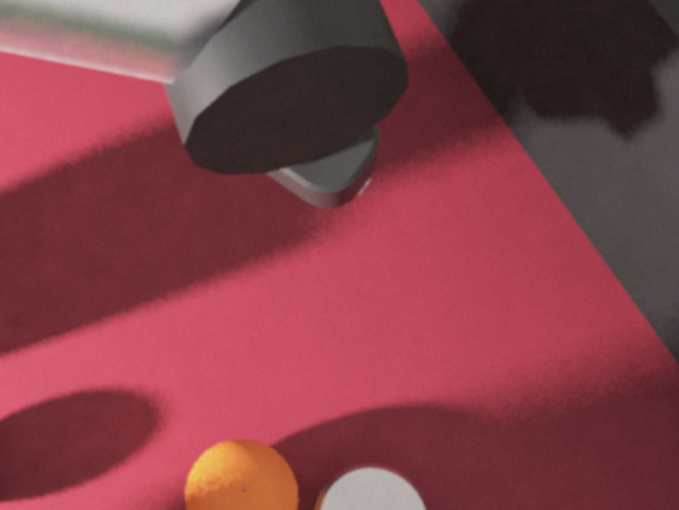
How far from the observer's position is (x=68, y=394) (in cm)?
71.5

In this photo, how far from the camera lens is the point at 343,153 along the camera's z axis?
561 millimetres

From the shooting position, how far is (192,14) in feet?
1.202

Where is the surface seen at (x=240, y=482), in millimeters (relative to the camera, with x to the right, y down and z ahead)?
(-67, 152, 641)

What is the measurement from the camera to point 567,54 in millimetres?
738

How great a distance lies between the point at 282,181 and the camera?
0.592m

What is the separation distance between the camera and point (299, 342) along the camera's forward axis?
75.9cm

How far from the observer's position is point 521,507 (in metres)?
0.739

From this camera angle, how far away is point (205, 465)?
65.4cm

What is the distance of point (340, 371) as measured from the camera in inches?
29.73
